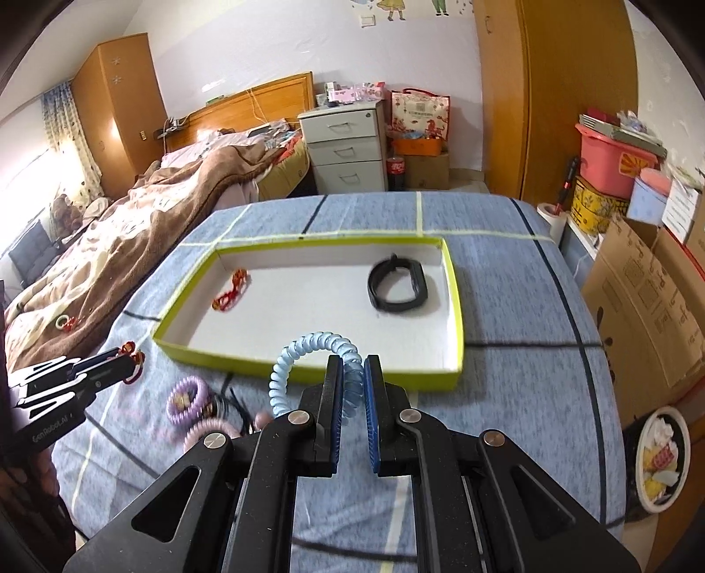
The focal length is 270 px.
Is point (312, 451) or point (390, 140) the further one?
point (390, 140)

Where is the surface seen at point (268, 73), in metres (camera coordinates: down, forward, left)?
(-1.528, 1.332, 0.561)

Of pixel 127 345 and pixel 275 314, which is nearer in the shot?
pixel 127 345

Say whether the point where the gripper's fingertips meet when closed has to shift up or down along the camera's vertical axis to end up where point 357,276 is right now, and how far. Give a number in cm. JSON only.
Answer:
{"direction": "up", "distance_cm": 5.7}

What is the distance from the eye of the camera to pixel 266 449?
63mm

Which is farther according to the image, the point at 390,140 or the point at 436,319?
the point at 390,140

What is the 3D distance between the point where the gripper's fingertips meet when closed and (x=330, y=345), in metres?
0.017

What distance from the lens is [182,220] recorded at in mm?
690

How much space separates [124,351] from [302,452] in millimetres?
188

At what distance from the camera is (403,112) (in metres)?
1.273

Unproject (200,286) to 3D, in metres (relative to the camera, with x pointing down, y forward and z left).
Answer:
(-0.012, 0.289, 0.179)

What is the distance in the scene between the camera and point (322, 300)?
0.862 ft

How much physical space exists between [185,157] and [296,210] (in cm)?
176.4

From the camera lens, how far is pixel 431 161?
1.393 metres

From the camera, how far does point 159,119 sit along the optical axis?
60.96 inches

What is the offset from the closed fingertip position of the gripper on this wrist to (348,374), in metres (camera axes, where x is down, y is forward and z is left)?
(0.000, -0.006, 0.002)

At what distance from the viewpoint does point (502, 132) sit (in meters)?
0.917

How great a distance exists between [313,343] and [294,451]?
0.238 ft

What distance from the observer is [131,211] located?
1.024 metres

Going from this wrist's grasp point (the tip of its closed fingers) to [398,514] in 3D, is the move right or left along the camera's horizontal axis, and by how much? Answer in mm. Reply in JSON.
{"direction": "right", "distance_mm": 28}

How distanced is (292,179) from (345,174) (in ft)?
0.980

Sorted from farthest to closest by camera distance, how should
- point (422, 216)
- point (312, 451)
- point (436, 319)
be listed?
point (422, 216)
point (436, 319)
point (312, 451)

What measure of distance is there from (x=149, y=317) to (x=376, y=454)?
0.353m

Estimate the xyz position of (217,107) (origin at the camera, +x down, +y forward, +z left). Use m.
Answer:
(-1.400, 1.472, 0.985)

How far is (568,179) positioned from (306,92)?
1.505 metres

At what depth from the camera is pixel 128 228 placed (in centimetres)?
82.1

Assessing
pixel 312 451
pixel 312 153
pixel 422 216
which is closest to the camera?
pixel 312 451
